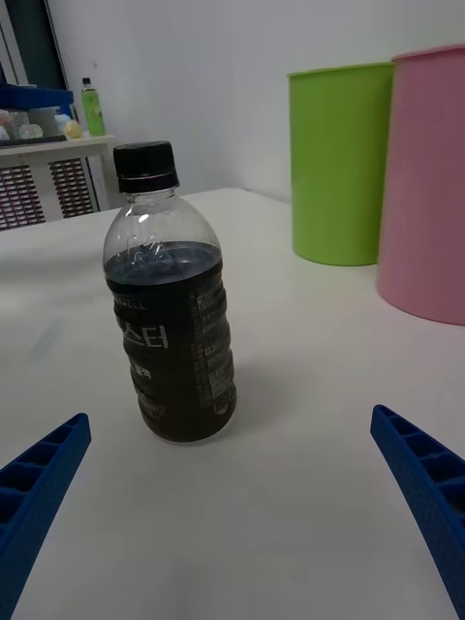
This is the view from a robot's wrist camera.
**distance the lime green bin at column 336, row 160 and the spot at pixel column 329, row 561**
approx 38.9 centimeters

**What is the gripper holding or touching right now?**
The gripper isn't holding or touching any object; its jaws are open.

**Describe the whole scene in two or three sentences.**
A clear bottle of dark liquid with a black cap stands on a white table, with two blue gripper jaws in the foreground. A green container and a pink container stand side by side on the right. In the background on the left, a shelf or side table holds a green bottle and some other items near a white wall.

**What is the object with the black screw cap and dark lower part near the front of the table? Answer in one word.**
Bottle

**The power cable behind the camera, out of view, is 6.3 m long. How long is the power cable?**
The power cable is 6.3 m long.

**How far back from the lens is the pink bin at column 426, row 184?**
Depth: 31.5 centimeters.

